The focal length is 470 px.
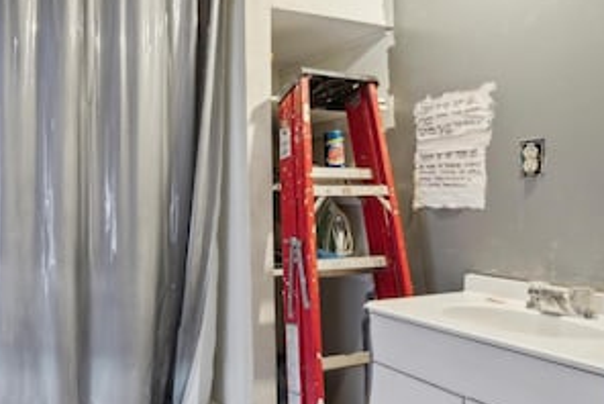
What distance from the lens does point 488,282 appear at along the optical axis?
1.65 metres

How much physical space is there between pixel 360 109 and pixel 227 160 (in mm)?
485

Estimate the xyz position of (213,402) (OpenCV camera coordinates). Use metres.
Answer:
(-0.35, 0.74, 1.71)

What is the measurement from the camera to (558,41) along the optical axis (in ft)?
4.93

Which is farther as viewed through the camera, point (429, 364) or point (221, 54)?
point (221, 54)

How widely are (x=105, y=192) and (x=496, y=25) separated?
1294 mm

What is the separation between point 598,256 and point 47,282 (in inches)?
58.1

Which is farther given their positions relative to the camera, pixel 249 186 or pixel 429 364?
pixel 249 186

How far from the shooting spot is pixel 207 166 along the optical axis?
1565mm

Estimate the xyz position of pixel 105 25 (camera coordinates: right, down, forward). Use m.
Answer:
(-0.64, -0.57, 1.39)

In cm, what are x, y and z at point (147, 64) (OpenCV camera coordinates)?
(-51, -45, 144)

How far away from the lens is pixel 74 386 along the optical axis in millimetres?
1319

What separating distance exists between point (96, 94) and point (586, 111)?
1339 millimetres

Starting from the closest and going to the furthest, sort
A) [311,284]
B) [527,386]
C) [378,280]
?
[527,386] < [311,284] < [378,280]

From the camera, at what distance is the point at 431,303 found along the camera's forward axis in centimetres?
154

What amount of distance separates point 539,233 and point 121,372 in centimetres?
129

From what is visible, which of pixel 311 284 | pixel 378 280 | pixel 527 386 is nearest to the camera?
pixel 527 386

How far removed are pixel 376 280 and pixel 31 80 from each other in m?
1.31

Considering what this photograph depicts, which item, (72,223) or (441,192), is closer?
(72,223)

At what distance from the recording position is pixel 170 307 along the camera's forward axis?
154 cm

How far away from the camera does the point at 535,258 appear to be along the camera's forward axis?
1564mm

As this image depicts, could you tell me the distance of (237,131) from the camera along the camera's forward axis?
160 centimetres

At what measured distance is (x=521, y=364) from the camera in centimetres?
112
